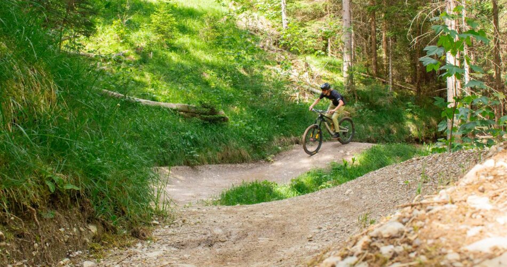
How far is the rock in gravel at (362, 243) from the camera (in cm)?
207.0
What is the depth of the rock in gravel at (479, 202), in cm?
213.5
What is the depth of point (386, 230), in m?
2.072
